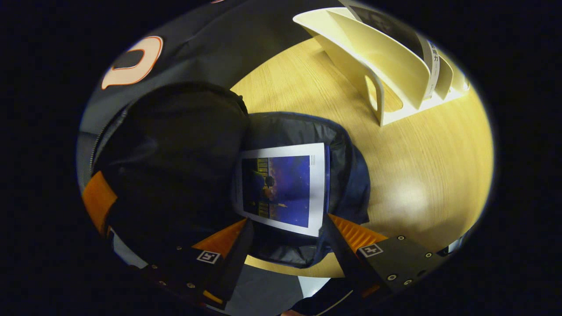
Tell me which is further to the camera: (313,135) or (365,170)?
(313,135)

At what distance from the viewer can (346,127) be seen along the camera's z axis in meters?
0.232

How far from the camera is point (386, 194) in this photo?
0.177m

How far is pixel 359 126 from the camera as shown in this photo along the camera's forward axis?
21.6cm

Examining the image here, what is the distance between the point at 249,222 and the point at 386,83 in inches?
13.83

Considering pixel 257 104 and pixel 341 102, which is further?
pixel 257 104

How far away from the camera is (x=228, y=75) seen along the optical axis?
16.80 inches

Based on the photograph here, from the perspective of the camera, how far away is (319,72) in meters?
0.276

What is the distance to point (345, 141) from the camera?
7.91 inches

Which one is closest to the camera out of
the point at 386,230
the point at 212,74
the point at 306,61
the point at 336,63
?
the point at 386,230

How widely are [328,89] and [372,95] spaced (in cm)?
10.3

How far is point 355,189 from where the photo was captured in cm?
18.9

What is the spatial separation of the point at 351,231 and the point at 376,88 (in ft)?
0.560

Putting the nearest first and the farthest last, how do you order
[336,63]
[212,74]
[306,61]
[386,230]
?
[386,230]
[336,63]
[306,61]
[212,74]

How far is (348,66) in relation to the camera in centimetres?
15.8

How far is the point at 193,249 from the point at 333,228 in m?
0.122

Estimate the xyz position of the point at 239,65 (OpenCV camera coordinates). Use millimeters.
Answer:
(-158, -404, 390)

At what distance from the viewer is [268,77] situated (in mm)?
384

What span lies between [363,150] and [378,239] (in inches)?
6.99

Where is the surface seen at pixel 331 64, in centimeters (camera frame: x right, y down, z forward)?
(12.5, -27.5, 25.7)

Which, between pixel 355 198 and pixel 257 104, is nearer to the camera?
pixel 355 198

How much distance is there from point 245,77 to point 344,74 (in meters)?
0.407

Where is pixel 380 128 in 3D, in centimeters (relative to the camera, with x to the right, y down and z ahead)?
(17.1, -6.4, 19.2)
